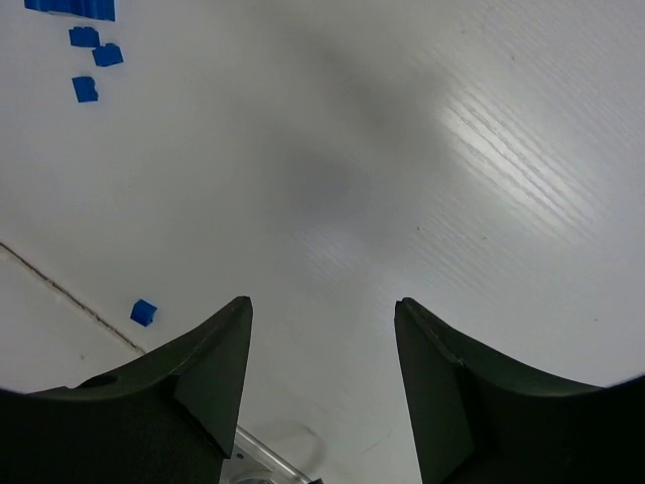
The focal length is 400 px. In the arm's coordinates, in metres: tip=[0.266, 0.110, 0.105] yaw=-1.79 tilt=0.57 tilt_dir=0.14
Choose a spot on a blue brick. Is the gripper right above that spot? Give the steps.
Blue brick: pixel (82, 35)
Where the gripper would land: (364, 221)
Offset right in the image ≈ -0.184 m
Offset up in the image ≈ 0.116 m
Image right, in the arm's axes = (cos(yaw), sin(yaw)) = (cos(-1.79), sin(-1.79)) = (-0.217, -0.976)
Image up, in the arm's axes = (-sin(yaw), cos(yaw)) = (0.976, -0.217)
Move = offset right * image right + offset up * image up = -0.184 * (-0.217, -0.976) + 0.116 * (0.976, -0.217) = (0.153, 0.154) m
New position = tip + move = (0.266, 0.110) + (0.153, 0.154) = (0.419, 0.264) m
Distance to move = sqrt(0.153^2 + 0.154^2) = 0.217 m
Lined up (within 0.02 m)? 0.217 >= 0.02, so no
